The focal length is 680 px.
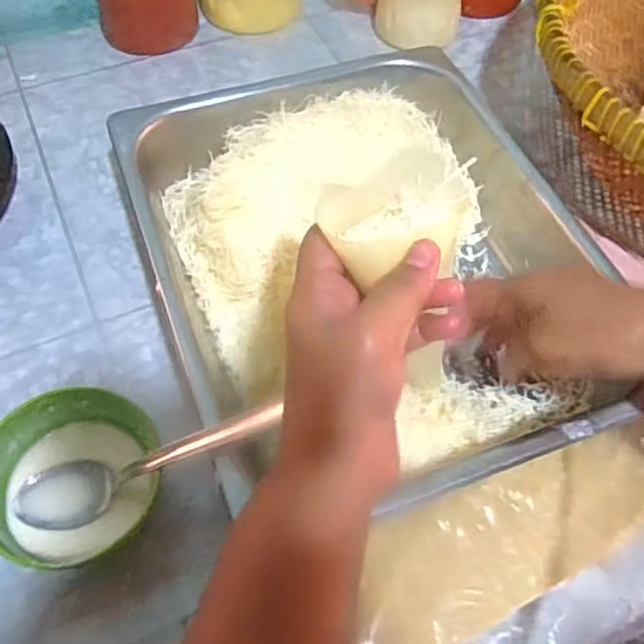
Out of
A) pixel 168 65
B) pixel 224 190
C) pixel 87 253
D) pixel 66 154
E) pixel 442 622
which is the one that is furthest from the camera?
pixel 168 65

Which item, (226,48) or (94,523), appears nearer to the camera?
(94,523)

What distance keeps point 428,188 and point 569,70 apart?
20.3 centimetres

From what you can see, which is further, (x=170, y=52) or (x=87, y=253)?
(x=170, y=52)

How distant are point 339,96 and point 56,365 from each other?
27.6cm

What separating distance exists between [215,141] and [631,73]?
1.182 ft

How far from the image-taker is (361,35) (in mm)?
618

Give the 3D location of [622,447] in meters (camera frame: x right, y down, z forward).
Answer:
(0.169, 0.071, 0.388)

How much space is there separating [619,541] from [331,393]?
0.204 m

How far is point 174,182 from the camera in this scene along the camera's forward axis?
1.609ft

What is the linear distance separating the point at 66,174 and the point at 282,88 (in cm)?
17.9

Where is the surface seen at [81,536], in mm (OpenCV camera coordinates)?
(-121, 108, 342)

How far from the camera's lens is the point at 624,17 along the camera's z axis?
1.946ft

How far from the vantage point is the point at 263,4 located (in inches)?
24.19

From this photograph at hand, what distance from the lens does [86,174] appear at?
0.518 m

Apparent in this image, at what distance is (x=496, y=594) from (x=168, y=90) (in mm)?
455

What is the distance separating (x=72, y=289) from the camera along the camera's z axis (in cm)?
45.6

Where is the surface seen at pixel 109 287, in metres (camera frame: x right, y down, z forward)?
(-0.146, -0.023, 0.461)

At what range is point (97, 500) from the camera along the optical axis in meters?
0.360

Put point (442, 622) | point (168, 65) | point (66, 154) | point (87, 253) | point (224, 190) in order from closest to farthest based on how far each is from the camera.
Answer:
point (442, 622) → point (224, 190) → point (87, 253) → point (66, 154) → point (168, 65)

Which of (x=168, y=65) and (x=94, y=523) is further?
(x=168, y=65)

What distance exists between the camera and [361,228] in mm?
312

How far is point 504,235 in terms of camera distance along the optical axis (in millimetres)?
469
